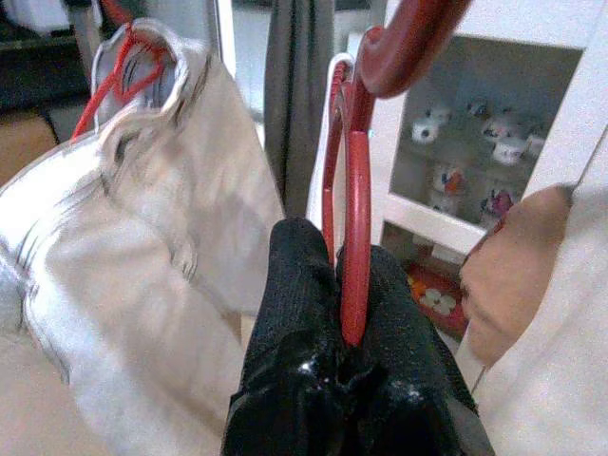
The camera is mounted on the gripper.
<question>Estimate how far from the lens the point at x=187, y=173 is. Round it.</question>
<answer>The point at x=187, y=173 lies at roughly 34 centimeters from the camera.</answer>
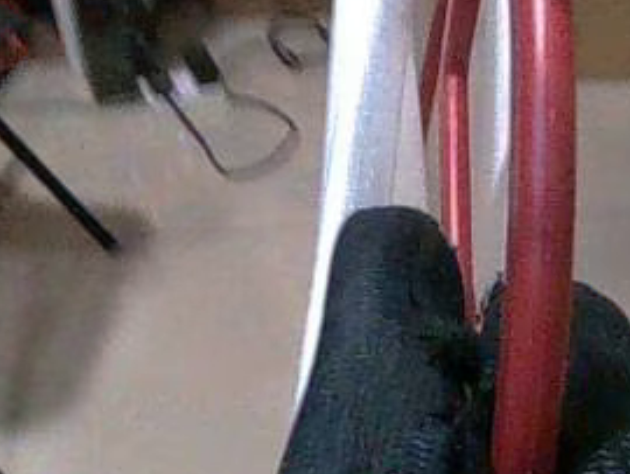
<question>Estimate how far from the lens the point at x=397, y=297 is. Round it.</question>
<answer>The point at x=397, y=297 lies at roughly 7 centimeters from the camera.</answer>
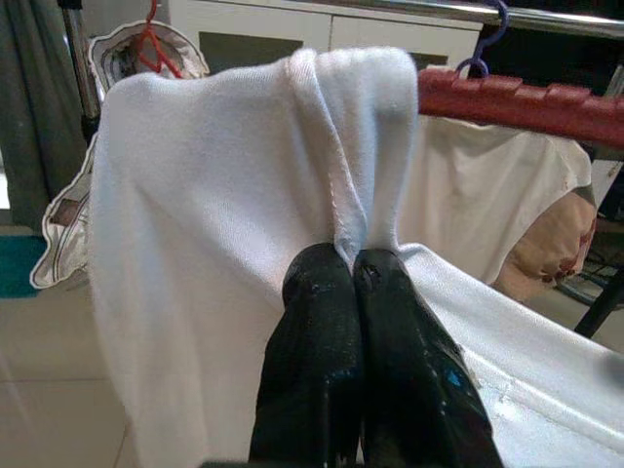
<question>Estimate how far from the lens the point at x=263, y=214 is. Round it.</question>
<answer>The point at x=263, y=214 lies at roughly 10 centimeters from the camera.</answer>
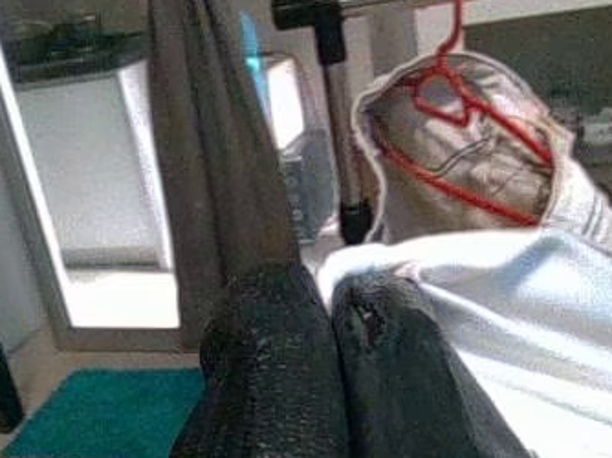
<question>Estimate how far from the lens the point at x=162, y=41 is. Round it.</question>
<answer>The point at x=162, y=41 lies at roughly 140 centimeters from the camera.</answer>
